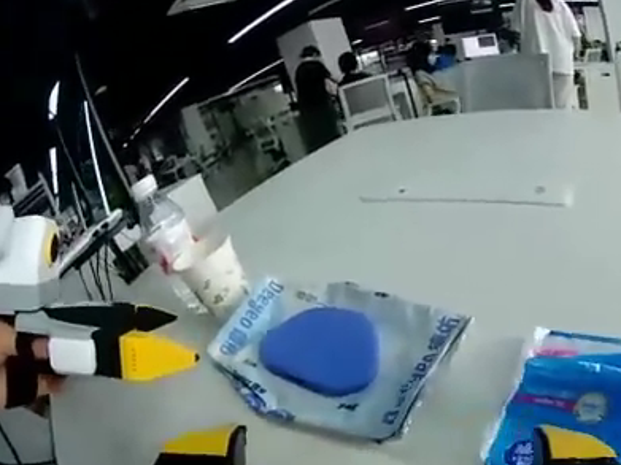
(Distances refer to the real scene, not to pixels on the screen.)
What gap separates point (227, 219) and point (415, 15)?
3.375 m

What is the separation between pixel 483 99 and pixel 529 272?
1.298 metres

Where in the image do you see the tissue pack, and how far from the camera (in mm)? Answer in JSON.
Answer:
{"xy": [607, 408], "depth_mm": 94}

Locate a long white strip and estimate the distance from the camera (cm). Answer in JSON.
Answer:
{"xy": [466, 195], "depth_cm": 38.7}

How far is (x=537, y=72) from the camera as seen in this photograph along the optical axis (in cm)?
98.7

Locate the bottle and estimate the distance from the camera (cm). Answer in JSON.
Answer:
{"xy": [162, 235], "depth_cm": 35.1}

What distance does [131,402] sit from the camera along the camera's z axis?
29.3cm

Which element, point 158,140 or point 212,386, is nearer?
point 212,386

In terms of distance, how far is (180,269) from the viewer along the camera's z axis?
34.5 cm

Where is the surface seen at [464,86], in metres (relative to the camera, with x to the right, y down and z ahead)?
(0.642, -0.684, 1.286)

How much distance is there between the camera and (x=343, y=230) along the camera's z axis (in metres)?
0.430

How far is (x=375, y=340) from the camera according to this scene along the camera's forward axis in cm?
22.2

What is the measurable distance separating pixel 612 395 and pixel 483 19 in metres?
3.384

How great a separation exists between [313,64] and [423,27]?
123.8 centimetres

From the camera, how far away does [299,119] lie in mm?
3740

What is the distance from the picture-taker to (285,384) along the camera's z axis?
228 millimetres

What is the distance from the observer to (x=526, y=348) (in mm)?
169

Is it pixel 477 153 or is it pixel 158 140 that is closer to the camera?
pixel 477 153

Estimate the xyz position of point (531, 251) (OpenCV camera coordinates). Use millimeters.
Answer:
(192, 12, 247)

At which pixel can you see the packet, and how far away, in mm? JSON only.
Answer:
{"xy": [416, 354], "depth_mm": 196}

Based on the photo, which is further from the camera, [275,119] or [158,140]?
[158,140]
